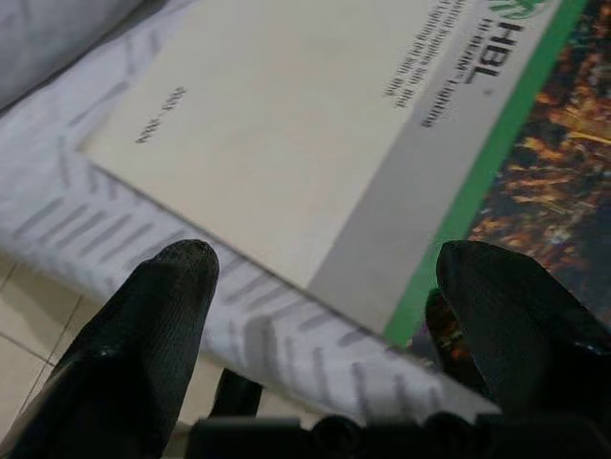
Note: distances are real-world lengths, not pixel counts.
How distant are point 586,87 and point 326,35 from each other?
10.6cm

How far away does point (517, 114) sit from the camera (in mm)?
142

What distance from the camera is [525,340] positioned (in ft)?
0.223

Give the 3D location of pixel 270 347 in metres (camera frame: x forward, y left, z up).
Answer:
(0.157, 0.014, -0.049)

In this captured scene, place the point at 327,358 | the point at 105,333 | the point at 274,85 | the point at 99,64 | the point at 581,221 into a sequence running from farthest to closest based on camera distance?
the point at 99,64, the point at 274,85, the point at 327,358, the point at 581,221, the point at 105,333

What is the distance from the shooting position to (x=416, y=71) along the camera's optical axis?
15.9 cm

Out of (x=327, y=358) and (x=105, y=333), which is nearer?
(x=105, y=333)

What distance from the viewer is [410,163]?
14.8 cm

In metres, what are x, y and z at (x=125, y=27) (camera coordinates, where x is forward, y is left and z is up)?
(0.214, 0.100, 0.112)

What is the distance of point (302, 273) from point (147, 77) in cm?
13.4

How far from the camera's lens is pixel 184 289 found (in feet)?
0.258

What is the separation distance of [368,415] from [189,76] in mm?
173

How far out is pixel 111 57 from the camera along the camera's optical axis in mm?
211

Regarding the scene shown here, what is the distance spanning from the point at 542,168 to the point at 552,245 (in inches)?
1.09

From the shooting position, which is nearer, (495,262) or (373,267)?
(495,262)

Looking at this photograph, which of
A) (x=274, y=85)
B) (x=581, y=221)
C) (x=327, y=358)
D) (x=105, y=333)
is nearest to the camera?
(x=105, y=333)

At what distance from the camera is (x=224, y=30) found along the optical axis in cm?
19.4

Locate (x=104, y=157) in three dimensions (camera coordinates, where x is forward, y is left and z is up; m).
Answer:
(0.192, 0.100, 0.035)

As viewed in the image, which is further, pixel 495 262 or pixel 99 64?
pixel 99 64

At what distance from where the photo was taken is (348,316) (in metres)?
0.141

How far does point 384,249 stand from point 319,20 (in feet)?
0.373

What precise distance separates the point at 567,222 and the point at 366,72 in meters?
0.097

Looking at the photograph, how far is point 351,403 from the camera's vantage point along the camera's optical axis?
0.146m
